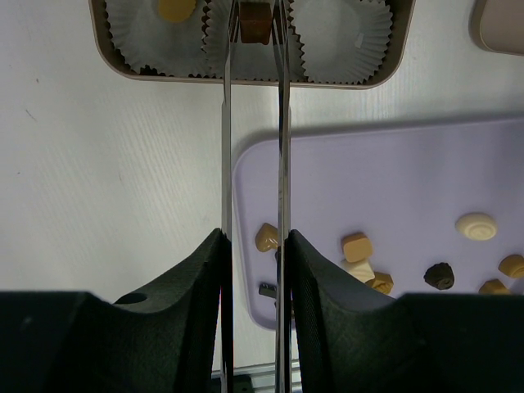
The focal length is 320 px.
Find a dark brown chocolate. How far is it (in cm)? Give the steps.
Position in the image: (439, 276)
Opposite edges: (427, 283), (452, 271)
Span in pixels = sqrt((452 - 427)^2 + (283 - 271)^2) = 28 px
Real span: about 2.8 cm
Depth = focal length * real span / span in pixels = 320 * 2.8 / 28 = 32.0 cm
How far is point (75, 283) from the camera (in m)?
0.334
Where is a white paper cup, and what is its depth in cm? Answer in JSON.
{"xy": [342, 33], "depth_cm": 23.5}
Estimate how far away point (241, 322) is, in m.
0.369
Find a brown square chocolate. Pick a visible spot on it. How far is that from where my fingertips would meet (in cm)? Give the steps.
Where the fingertips would meet: pixel (255, 237), depth: about 14.9 cm
Brown square chocolate: pixel (255, 16), depth: about 20.5 cm
Forward = object depth - fingertip depth = 20.5 - 14.9 = 5.6 cm
Right of the fingertips: about -0.1 cm
Down from the fingertips: about -13.5 cm
Total distance = sqrt(forward^2 + right^2 + down^2) = sqrt(5.6^2 + (-0.1)^2 + (-13.5)^2) = 14.6 cm
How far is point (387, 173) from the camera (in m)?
0.290
